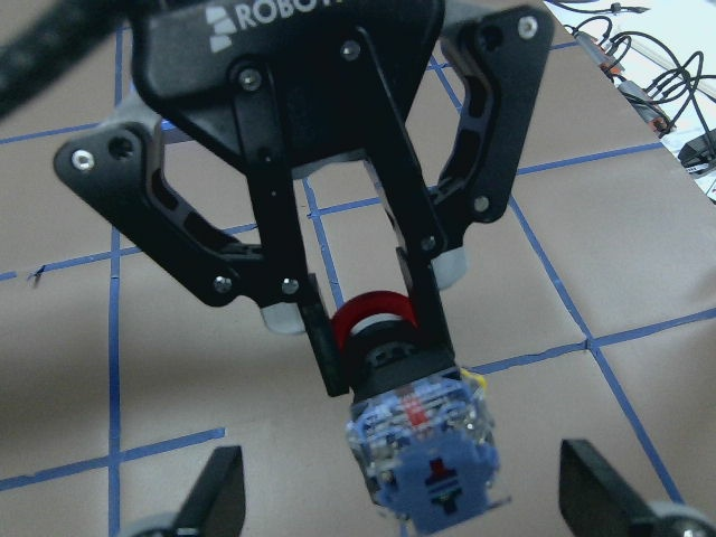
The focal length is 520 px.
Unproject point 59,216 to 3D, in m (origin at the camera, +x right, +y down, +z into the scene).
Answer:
(-0.372, -0.065, 0.642)

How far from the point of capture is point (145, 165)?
5.61 inches

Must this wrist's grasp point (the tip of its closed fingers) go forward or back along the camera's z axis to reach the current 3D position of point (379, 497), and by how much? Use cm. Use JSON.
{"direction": "back", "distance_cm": 3.3}

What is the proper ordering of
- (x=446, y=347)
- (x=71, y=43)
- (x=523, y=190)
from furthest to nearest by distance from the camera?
(x=523, y=190) → (x=446, y=347) → (x=71, y=43)

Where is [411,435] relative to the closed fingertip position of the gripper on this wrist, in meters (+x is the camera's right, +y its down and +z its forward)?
(0.000, -0.017, -0.035)

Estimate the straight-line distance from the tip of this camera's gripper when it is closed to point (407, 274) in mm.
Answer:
57

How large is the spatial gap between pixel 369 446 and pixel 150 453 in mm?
417

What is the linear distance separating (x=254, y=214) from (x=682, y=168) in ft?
2.25

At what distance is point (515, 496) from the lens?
1.476 ft

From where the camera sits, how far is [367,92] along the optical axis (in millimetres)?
140

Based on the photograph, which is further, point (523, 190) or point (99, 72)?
point (99, 72)

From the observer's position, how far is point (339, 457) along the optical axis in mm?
472

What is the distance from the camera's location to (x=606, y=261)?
1.922 feet

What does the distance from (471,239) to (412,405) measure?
1.623 ft

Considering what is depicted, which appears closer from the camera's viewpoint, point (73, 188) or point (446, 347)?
point (73, 188)

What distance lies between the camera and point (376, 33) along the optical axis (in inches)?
5.41

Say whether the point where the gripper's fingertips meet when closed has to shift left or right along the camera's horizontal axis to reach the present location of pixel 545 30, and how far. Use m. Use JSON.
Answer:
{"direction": "right", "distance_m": 0.039}

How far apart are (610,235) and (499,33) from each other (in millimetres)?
528

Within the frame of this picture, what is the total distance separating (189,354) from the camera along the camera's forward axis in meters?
0.53

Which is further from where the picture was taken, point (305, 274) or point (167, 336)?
point (167, 336)

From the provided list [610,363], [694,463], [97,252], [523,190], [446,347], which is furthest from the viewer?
[523,190]

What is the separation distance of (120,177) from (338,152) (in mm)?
60

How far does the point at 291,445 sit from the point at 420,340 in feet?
1.13

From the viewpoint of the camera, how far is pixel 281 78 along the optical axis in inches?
5.39

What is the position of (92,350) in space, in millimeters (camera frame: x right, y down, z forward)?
(-277, 85, 538)

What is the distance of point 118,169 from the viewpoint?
0.14m

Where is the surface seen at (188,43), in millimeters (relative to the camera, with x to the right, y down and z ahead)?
(-43, -57, 131)
